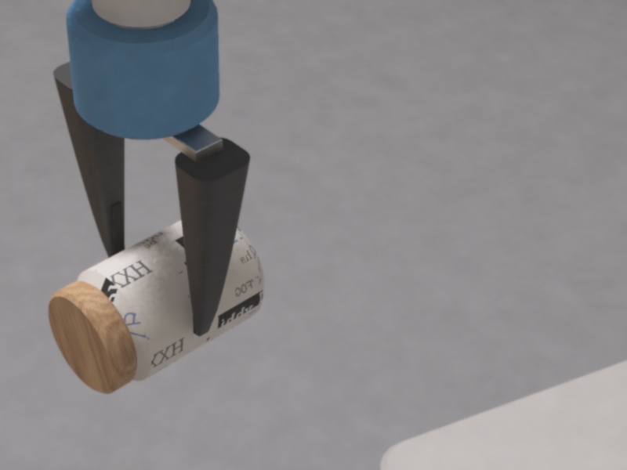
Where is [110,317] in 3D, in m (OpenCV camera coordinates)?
(-0.096, 0.039, 0.672)

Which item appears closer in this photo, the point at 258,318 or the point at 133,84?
the point at 133,84

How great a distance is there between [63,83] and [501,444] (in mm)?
872

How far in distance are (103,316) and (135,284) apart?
0.02m

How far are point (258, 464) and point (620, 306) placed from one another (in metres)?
0.69

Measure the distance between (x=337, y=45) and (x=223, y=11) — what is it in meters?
0.26

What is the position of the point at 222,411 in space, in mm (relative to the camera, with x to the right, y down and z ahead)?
(-133, 258, 2074)

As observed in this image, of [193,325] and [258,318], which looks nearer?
[193,325]

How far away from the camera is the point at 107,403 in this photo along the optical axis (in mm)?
2071

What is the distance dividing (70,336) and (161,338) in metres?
0.05

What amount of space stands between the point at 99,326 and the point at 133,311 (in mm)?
18

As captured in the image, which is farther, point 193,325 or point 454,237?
point 454,237

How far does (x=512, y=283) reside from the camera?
2.35 meters

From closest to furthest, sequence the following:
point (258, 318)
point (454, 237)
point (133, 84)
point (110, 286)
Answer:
point (133, 84) → point (110, 286) → point (258, 318) → point (454, 237)

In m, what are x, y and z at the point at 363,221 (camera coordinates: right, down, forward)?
(0.086, -0.024, 2.452)

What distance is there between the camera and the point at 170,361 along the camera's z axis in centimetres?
70.1

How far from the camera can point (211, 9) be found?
61.1cm

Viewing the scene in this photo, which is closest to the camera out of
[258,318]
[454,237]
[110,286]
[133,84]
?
[133,84]

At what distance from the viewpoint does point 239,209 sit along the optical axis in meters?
0.64

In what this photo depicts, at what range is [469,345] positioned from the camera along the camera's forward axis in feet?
7.29

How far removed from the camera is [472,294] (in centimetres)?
231.9

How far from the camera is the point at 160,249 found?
700mm

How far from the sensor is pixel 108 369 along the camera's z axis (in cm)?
67.7
